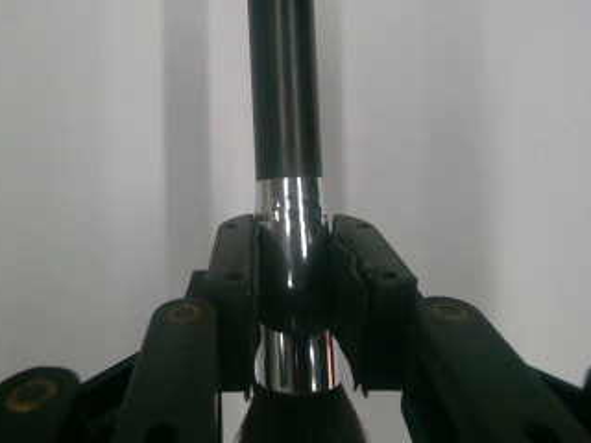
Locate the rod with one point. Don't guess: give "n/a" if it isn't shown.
column 287, row 111

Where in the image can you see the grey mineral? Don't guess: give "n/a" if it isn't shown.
n/a

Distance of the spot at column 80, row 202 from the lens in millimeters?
The depth is 160mm.

